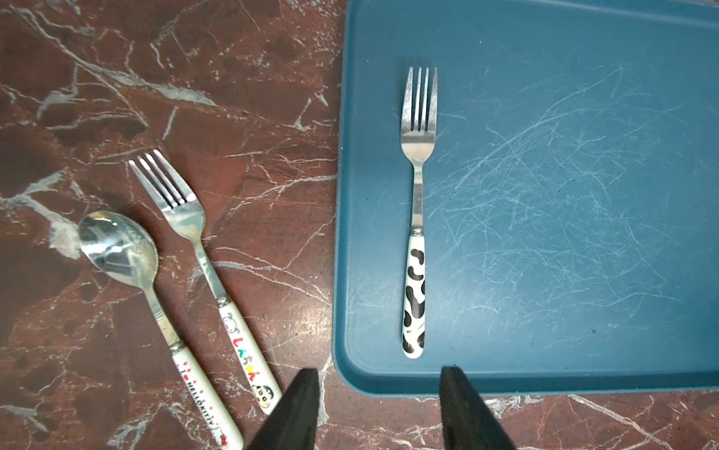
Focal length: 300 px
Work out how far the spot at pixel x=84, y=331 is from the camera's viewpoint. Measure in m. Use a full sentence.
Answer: The z-distance from the camera to the spot at pixel x=84, y=331 is 0.215 m.
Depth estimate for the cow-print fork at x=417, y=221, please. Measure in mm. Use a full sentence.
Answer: The depth of the cow-print fork at x=417, y=221 is 199 mm.
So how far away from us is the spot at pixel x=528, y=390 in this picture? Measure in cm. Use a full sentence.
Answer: The spot at pixel x=528, y=390 has a depth from the camera of 22.7 cm.
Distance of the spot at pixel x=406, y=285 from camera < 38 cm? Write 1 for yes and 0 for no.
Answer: 1
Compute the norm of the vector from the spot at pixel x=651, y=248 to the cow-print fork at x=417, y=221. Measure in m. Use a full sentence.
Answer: A string stretched from the spot at pixel x=651, y=248 to the cow-print fork at x=417, y=221 would measure 0.189 m.
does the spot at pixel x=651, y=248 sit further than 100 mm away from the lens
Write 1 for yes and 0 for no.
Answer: 1
